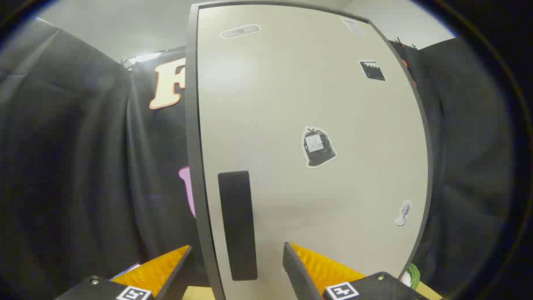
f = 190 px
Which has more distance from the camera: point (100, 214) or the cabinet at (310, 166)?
Point (100, 214).
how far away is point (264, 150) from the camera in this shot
21.3 centimeters.
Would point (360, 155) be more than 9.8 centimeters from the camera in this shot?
Yes.
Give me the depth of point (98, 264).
35.1 centimeters.
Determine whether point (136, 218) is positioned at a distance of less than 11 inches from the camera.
No.
